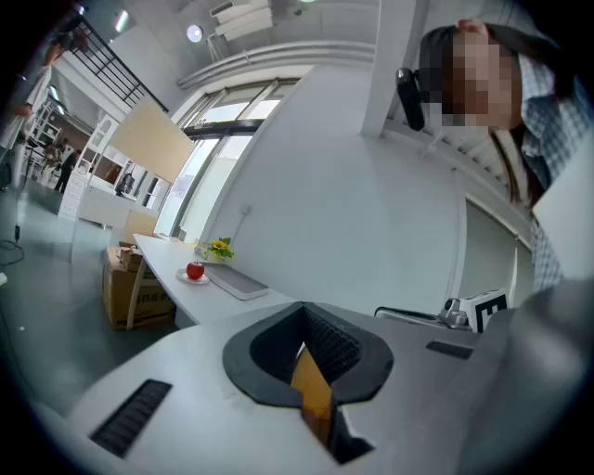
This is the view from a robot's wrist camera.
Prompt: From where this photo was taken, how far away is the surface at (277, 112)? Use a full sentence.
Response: The surface at (277, 112) lies at roughly 55.8 in from the camera.

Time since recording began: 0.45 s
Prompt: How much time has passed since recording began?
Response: 0.45 s

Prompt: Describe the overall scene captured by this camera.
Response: A fisheye view shows a bright, high-ceilinged indoor space with white walls, tall windows and a grey floor. A dark gripper is in the foreground, with a white table beyond it holding a red, apple-like object on a plate and some yellow flowers. A person with dark hair and a checked top is close by on the right, and other people are visible on the far left.

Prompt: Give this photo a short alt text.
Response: Fisheye view from a gripper in a bright workspace, with a white table and a person nearby.

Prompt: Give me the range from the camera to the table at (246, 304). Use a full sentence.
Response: The distance from the camera to the table at (246, 304) is 20.3 in.

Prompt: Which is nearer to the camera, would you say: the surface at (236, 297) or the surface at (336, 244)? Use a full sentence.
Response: Of the surface at (236, 297) and the surface at (336, 244), nearest the camera position is the surface at (236, 297).

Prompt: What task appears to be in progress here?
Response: It isn't clear, but someone seems to be handling or setting up the gripper near a white table.

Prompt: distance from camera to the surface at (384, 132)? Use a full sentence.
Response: From where the picture was taken, the surface at (384, 132) is about 43.6 in away.

